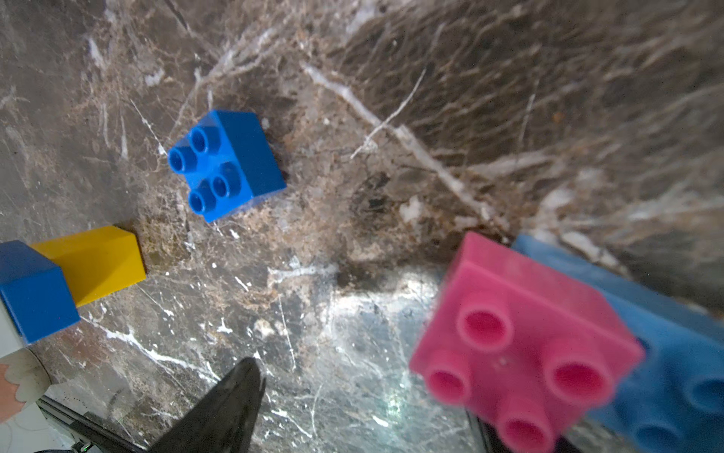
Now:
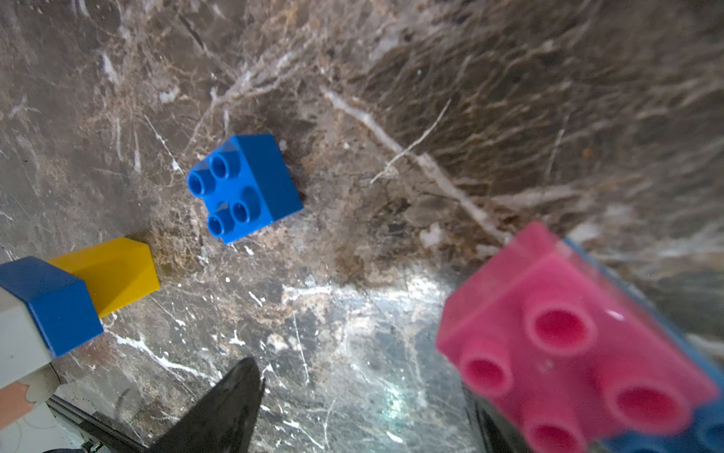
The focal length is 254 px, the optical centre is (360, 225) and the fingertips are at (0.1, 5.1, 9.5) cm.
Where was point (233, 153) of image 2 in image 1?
[213, 128]
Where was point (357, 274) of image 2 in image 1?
[340, 253]
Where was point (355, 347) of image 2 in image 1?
[340, 329]
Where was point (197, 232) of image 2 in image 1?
[184, 217]
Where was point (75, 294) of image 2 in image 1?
[50, 280]
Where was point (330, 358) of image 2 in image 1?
[316, 342]
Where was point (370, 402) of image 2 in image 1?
[356, 386]
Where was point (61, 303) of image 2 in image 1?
[35, 288]
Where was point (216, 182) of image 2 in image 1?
[197, 158]
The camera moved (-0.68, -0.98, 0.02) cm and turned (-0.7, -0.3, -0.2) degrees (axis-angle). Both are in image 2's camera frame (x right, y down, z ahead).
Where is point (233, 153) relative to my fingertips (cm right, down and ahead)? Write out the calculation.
In image 1: (213, 128)
Lens distortion: small
With the camera's turn undone = (213, 128) rotated by (0.7, 0.3, 0.2) degrees = (214, 124)
Disparity in y = 124 - 153 = -29 px
Pixels from centre = 124 - 225 = -101 px
Depth = (focal length * move down - pixels from centre * move ahead) / disparity = (254 * (-0.98) - (-101) * 0.02) / (-29) = (-248.92 - (-2.02)) / (-29) = -246.9 / (-29) = 8.5 cm
Right of the camera ≈ -4.3 cm
Down from the camera ≈ -2.2 cm
From the fingertips = (right, down, depth) - fingertips = (-4.3, -2.2, 8.5) - (0.1, 5.1, 9.5) = (-4.4, -7.3, -1.0) cm
Between the fingers? no
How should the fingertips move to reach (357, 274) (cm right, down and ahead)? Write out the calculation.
In image 1: (340, 253)
Lens distortion: small
With the camera's turn undone = (340, 253) rotated by (0.7, 0.3, 0.2) degrees = (341, 250)
Disparity in y = 250 - 274 = -24 px
Pixels from centre = 250 - 225 = 25 px
Depth = (focal length * move down - pixels from centre * move ahead) / disparity = (254 * (-0.98) - 25 * 0.02) / (-24) = (-248.92 - 0.5) / (-24) = -249.42 / (-24) = 10.4 cm
Right of the camera = (x - centre x) * depth / focal length = (357 - 360) * 10.4 / 254 = -0.1 cm
Down from the camera = (y - centre y) * depth / focal length = (274 - 225) * 10.4 / 254 = 2.0 cm
From the fingertips = (right, down, depth) - fingertips = (-0.1, 2.0, 10.4) - (0.1, 5.1, 9.5) = (-0.2, -3.1, 0.9) cm
Between the fingers? no
